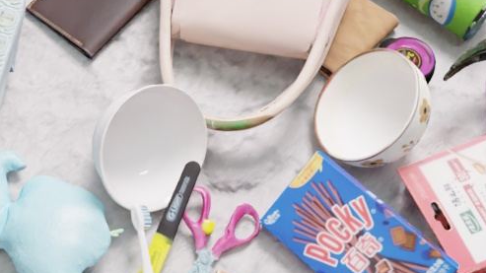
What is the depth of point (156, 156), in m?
0.800
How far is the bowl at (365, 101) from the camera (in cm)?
84.9
